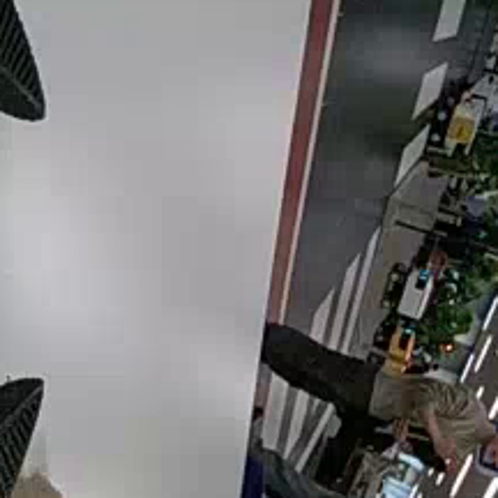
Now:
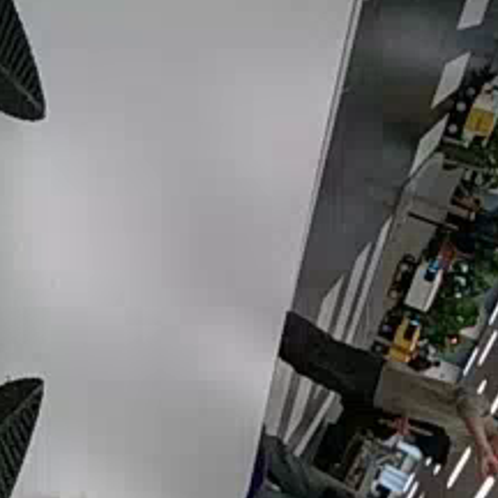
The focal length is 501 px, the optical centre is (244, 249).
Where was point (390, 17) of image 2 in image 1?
[366, 30]
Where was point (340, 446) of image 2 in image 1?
[341, 460]
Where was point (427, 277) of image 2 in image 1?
[418, 285]
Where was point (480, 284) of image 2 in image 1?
[472, 291]
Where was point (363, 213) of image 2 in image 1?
[350, 224]
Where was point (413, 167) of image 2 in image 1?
[399, 176]
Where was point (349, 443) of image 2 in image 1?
[350, 457]
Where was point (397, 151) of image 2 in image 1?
[381, 161]
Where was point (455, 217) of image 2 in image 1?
[443, 224]
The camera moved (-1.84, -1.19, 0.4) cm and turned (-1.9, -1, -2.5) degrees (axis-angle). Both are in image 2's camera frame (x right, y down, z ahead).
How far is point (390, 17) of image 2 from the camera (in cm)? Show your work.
Same point in image 1: (366, 30)
Lens distortion: small
Corrected for the turn = (366, 30) rotated by (1.9, 1, 2.5) degrees = (387, 15)
Disparity in x = 387 - 390 = -3 px, too small to triangulate
Depth by eye: about 350.3 cm
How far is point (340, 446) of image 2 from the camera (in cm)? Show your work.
Same point in image 1: (341, 460)
Lens distortion: small
Corrected for the turn = (341, 460) rotated by (1.9, 1, 2.5) degrees = (340, 446)
Disparity in x = 340 - 340 = 0 px, too small to triangulate
Depth by eye: about 828.4 cm
